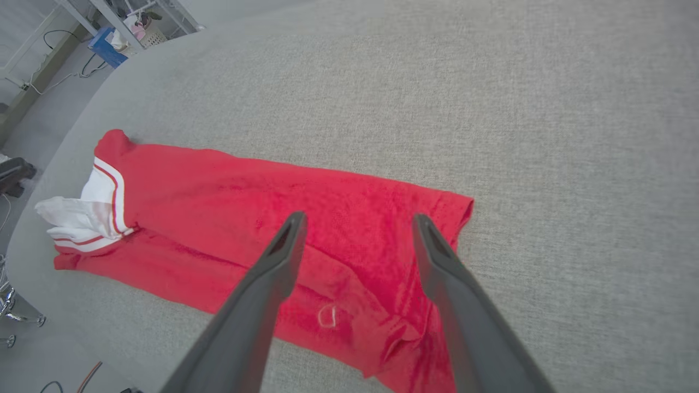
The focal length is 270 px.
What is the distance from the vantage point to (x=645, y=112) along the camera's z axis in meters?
0.159

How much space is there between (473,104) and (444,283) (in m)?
0.168

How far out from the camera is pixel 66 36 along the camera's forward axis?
2.433m

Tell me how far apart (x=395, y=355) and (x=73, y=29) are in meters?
3.976

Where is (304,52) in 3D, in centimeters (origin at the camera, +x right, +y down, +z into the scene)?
(-4.9, -16.1, 30.1)

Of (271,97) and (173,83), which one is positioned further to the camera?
(173,83)

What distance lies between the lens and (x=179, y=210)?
0.249 meters

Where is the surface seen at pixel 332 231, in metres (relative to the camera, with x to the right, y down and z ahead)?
(-0.011, 0.026, 0.192)

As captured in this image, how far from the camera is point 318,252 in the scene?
18.5cm

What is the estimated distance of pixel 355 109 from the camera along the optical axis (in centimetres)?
23.8

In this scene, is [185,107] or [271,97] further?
[185,107]

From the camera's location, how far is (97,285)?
11.66 inches

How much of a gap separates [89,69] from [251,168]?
9.345ft

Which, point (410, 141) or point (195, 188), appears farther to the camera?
point (195, 188)

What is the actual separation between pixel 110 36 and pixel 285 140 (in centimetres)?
193.1

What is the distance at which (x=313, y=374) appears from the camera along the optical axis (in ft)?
0.580

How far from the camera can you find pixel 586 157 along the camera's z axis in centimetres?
16.1

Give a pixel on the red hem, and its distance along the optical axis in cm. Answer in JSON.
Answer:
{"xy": [382, 284], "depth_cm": 16.8}
